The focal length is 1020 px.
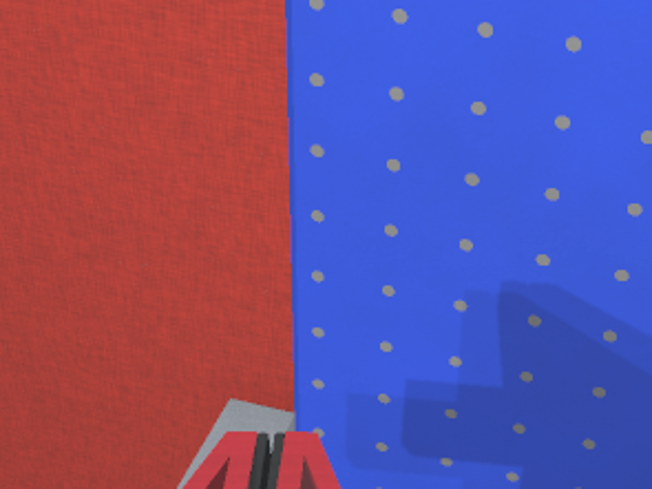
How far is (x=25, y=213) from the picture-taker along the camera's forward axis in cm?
162.0

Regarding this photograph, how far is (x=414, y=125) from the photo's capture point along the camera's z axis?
191 mm

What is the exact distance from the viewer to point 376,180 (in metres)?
0.20

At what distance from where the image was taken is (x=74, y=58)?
4.659 feet

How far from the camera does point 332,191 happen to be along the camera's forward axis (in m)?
0.21

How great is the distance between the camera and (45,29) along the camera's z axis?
1409 mm
